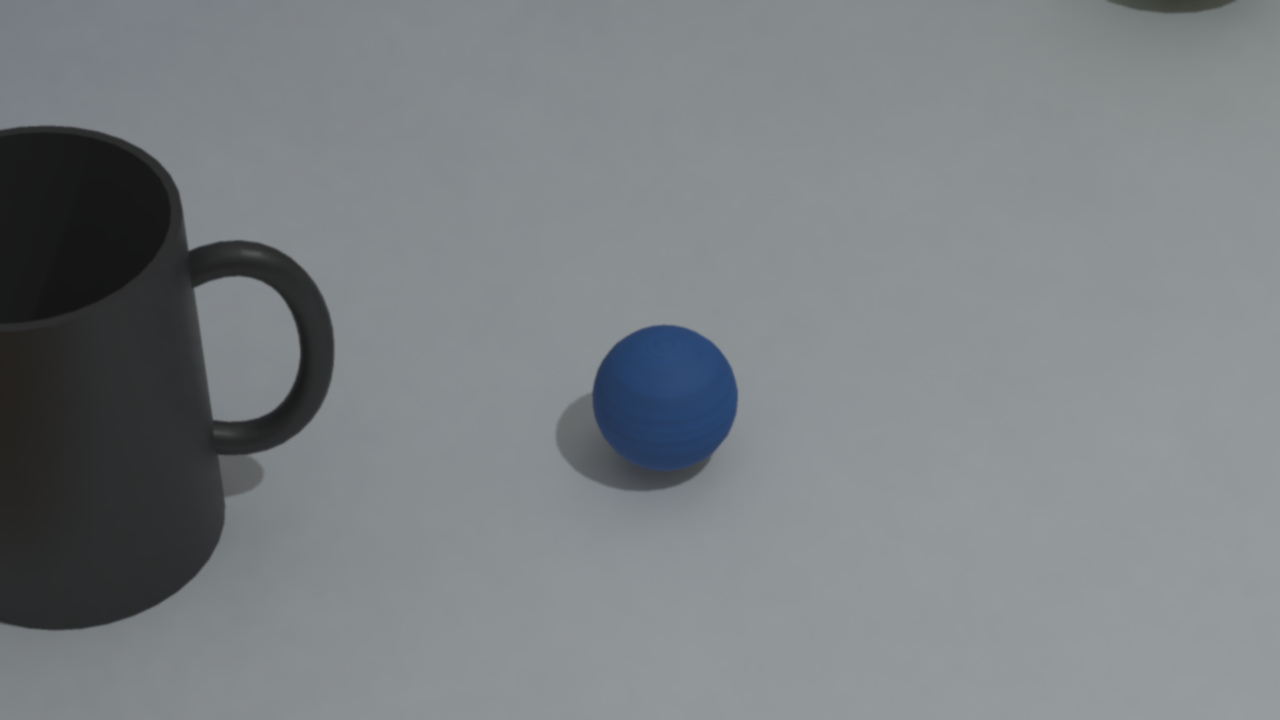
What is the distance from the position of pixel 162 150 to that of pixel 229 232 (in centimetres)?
5.0

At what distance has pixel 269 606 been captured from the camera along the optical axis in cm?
86.0

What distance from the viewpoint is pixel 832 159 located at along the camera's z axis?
1.006 m

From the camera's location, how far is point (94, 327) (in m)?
0.786

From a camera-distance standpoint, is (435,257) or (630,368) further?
(435,257)

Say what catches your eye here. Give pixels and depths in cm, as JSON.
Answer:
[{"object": "mug", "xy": [118, 380], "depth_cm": 80.2}]

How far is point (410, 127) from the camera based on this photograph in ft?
3.350

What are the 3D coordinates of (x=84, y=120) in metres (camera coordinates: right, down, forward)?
(-0.188, -0.081, 1.026)

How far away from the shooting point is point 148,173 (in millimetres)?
830

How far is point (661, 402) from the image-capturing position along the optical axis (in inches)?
34.24

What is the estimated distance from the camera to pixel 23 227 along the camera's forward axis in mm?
860

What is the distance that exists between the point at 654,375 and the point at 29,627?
190mm

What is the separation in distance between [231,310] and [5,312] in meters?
0.094

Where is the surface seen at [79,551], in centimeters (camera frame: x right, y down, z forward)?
(-15.4, 5.3, 83.4)

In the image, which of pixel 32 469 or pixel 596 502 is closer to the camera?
pixel 32 469

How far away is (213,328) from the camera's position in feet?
3.109

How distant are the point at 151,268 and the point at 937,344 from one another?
0.263 m

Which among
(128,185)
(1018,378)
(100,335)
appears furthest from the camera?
(1018,378)
